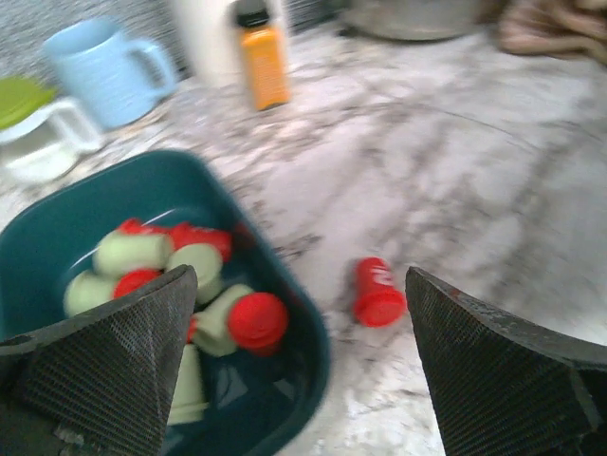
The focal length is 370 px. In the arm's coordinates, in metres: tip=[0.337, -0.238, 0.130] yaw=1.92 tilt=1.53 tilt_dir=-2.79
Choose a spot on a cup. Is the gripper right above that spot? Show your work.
Cup: pixel (101, 66)
Going straight down, the gripper lands at: (305, 362)
Error right in the picture: about -0.204 m
Error up in the picture: about 0.283 m
Picture right, in the arm's axes = (cos(yaw), sin(yaw)) = (cos(1.92), sin(1.92)) = (-0.342, 0.940)
Picture up, in the arm's axes = (-sin(yaw), cos(yaw)) = (-0.940, -0.342)
Move = error right * picture right + error up * picture up = -0.204 * (-0.342, 0.940) + 0.283 * (-0.940, -0.342) = (-0.196, -0.289) m
New position = tip + move = (0.337, -0.238) + (-0.196, -0.289) = (0.141, -0.527) m
Length of the move = sqrt((-0.196)^2 + (-0.289)^2) = 0.349 m
Lined up (within 0.02 m)? 0.349 >= 0.02, so no
